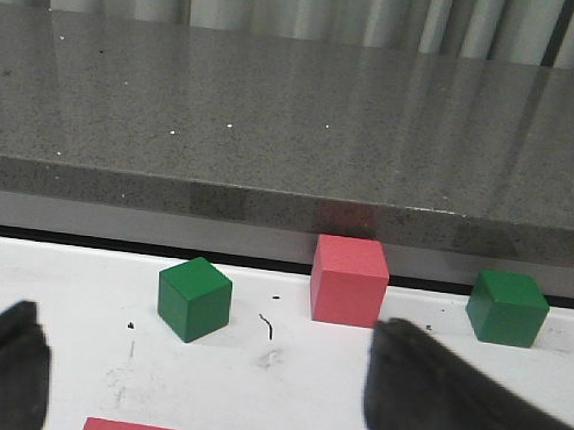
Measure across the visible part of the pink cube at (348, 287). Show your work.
Physical size ~ 8.1 cm
Edge pixels: (344, 323), (355, 239)
Apparent size = sqrt((355 - 344)**2 + (323 - 239)**2) = 85 px
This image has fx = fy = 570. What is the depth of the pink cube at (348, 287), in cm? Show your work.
Distance from the camera = focal length * physical size / apparent size = 570 * 8.1 / 85 = 54.3 cm
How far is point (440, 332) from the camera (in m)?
0.54
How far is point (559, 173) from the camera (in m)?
0.65
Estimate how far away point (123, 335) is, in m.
0.51
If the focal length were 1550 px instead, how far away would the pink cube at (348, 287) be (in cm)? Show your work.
Distance from the camera = focal length * physical size / apparent size = 1550 * 8.1 / 85 = 147.7 cm
